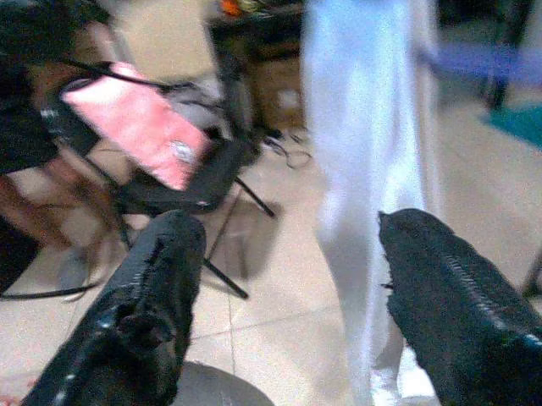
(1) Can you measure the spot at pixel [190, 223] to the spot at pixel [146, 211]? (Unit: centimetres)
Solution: 93.5 centimetres.
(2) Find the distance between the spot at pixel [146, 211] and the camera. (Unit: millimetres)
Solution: 965 millimetres.
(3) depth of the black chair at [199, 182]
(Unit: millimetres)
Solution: 988 millimetres.
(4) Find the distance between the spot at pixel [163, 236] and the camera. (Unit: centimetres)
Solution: 7.6 centimetres.
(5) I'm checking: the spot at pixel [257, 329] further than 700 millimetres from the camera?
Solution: Yes.
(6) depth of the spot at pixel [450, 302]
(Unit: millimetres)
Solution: 66 millimetres.
